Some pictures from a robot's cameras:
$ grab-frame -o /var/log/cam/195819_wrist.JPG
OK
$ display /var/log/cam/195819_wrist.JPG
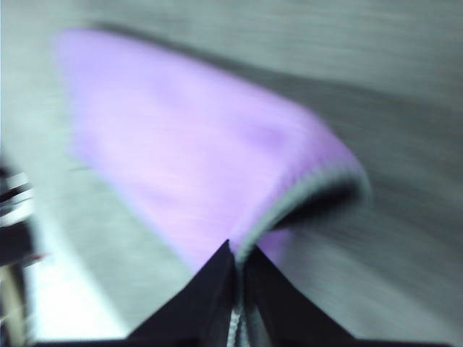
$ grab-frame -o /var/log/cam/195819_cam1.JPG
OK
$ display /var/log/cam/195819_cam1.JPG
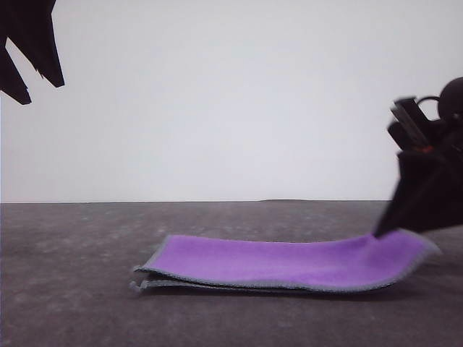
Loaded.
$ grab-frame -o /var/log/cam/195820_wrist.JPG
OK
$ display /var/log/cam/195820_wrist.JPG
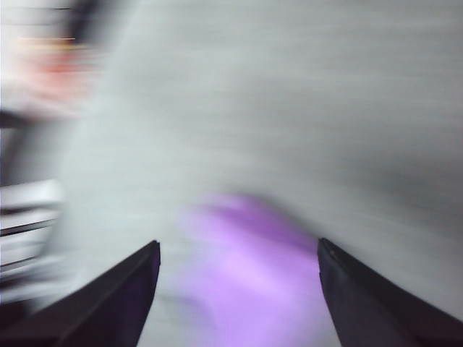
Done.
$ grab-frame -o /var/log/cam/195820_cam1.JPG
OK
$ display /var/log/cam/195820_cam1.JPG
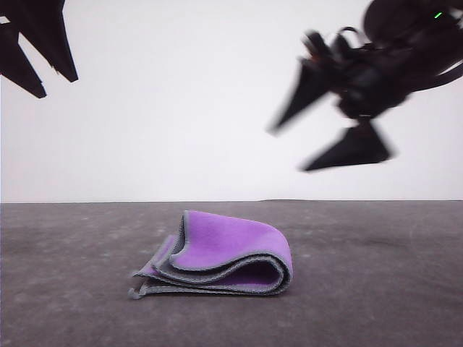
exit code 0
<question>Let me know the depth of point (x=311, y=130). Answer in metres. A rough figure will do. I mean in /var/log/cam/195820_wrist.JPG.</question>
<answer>Looks like 0.24 m.</answer>
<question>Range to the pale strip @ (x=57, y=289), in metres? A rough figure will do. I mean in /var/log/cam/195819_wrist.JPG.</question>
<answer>It's 0.44 m away.</answer>
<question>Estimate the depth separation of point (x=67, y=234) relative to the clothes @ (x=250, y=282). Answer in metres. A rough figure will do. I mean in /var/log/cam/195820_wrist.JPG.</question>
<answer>By about 0.22 m.</answer>
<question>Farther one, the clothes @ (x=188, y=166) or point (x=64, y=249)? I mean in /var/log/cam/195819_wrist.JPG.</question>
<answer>The farther one is point (x=64, y=249).</answer>
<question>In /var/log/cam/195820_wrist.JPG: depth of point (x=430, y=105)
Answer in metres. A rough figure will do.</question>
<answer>About 0.20 m.</answer>
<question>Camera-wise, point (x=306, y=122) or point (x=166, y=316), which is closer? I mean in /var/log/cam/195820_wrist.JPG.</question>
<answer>Point (x=306, y=122) is nearer.</answer>
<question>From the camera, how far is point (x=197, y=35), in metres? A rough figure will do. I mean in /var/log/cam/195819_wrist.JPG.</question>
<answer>0.17 m, roughly.</answer>
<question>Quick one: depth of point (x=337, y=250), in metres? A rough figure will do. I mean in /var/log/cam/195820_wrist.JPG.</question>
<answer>0.11 m or so.</answer>
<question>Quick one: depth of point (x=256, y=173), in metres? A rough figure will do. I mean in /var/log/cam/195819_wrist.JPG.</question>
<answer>Somewhere near 0.14 m.</answer>
